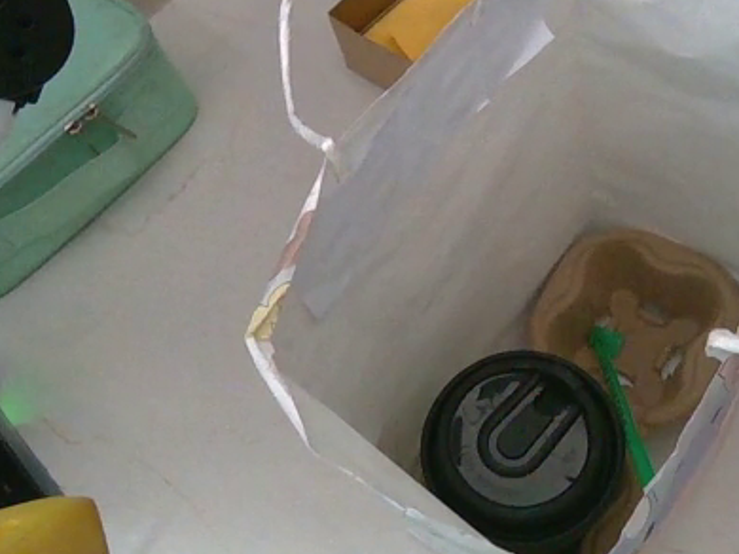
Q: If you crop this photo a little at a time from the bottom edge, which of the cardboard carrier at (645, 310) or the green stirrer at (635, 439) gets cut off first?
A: the green stirrer
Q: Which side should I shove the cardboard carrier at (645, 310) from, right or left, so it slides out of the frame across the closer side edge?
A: left
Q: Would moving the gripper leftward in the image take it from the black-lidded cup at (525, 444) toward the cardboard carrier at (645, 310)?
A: no
